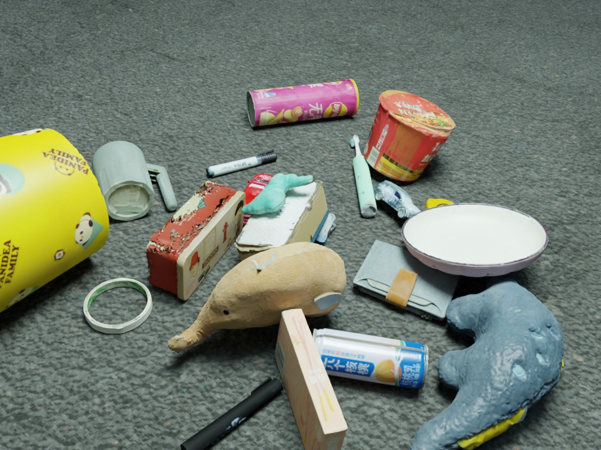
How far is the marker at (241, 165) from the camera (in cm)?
99.5
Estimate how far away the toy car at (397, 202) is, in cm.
91.3
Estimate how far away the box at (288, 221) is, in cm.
82.9
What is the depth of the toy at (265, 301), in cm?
68.4
